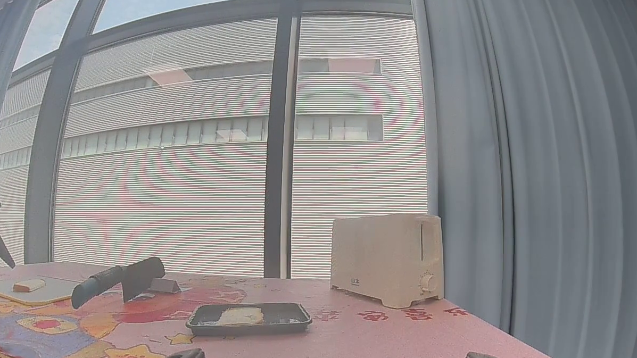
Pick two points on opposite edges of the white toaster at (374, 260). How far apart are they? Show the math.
Actual size ≈ 23.5 cm
Edge pixels: (331, 260), (443, 260)
Size in pixels = 443 − 331 = 112 px
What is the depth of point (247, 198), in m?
1.13
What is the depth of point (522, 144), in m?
0.91
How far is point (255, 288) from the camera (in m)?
0.61
